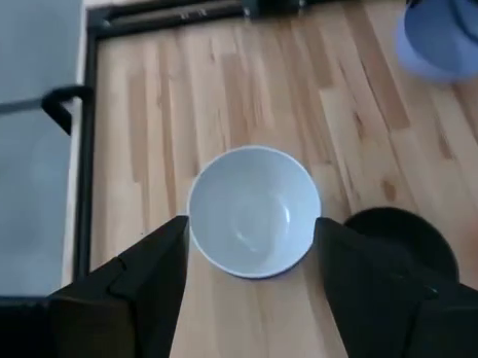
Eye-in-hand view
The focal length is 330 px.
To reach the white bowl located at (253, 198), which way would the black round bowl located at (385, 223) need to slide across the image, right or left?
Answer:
left
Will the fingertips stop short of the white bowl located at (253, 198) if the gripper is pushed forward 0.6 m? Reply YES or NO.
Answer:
NO
